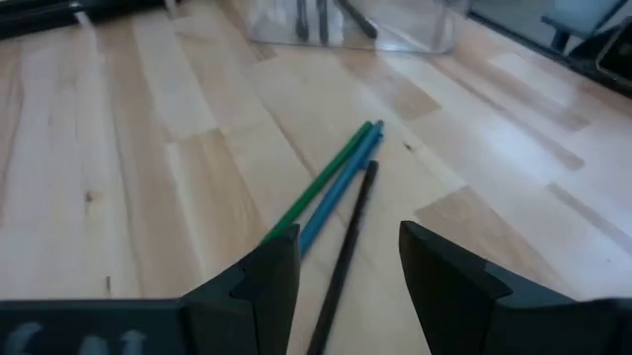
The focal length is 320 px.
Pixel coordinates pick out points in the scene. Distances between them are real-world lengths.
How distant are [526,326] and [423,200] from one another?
167 mm

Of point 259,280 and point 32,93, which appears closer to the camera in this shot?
point 259,280

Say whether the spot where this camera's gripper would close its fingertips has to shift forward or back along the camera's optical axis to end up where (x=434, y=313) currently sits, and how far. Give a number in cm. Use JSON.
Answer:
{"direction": "back", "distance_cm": 2.9}

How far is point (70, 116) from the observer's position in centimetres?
28.6

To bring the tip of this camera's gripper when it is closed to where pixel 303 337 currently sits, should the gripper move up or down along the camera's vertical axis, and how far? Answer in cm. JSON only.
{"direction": "down", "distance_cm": 6.0}

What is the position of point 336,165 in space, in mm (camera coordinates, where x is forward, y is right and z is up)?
(231, 12, 11)

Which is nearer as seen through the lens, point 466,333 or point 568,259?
point 466,333

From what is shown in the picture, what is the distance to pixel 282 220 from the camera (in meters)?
0.204

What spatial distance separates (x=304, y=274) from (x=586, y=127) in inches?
9.88

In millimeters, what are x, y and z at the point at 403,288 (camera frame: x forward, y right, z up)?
(174, 46, -59)

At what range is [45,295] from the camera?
17.9 cm

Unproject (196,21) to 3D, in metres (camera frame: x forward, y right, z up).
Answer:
(0.409, -0.159, 0.206)

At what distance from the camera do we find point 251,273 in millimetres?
68

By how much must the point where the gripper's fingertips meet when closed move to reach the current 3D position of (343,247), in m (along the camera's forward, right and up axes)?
(0.081, 0.004, -0.020)

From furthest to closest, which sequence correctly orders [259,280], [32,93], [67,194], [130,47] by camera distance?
[130,47]
[32,93]
[67,194]
[259,280]

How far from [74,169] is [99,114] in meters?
0.068

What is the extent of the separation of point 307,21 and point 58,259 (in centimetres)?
33.4

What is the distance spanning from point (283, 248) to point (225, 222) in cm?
13.5

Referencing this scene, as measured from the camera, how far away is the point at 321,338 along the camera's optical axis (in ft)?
0.514

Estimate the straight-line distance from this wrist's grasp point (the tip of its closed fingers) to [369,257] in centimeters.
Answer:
8.4

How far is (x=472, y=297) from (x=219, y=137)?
233mm

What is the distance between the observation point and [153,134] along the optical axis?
0.872 feet

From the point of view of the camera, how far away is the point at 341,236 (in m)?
0.197

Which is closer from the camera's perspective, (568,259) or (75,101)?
(568,259)

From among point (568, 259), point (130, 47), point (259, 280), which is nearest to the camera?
point (259, 280)

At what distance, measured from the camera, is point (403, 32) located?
1.181 ft

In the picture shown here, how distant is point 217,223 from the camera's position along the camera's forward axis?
8.12 inches
